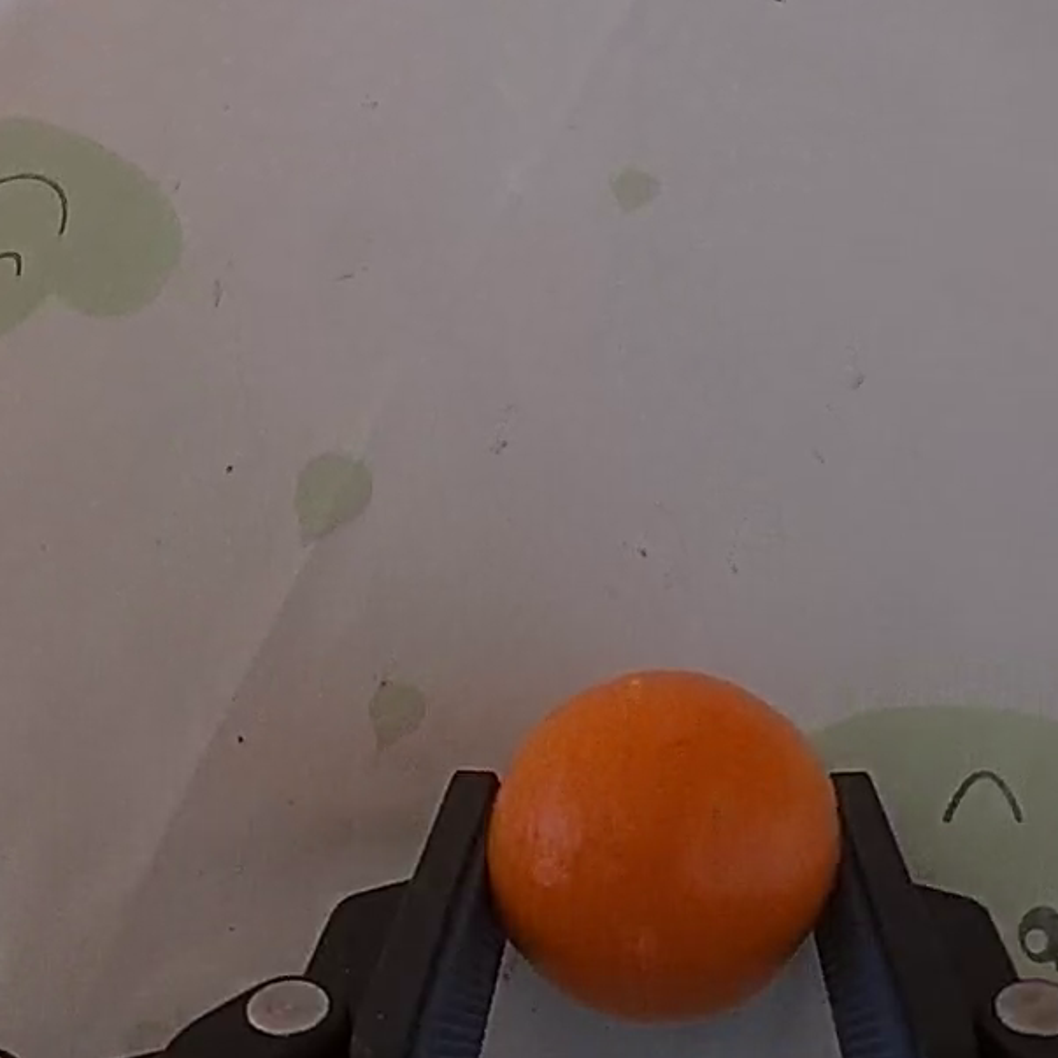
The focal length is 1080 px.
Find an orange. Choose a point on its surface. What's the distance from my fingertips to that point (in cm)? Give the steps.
Where the fingertips would meet: pixel (668, 813), depth ~ 12.9 cm
Orange: pixel (665, 814), depth ~ 9.5 cm
Forward = object depth - fingertip depth = 9.5 - 12.9 = -3.4 cm
Right of the fingertips ~ -0.1 cm
Down from the fingertips ~ -1.0 cm
Straight-line distance = sqrt(forward**2 + right**2 + down**2) = sqrt((-3.4)**2 + (-0.1)**2 + (-1.0)**2) = 3.5 cm
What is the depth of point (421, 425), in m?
0.142
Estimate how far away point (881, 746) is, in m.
0.125
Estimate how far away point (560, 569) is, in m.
0.135
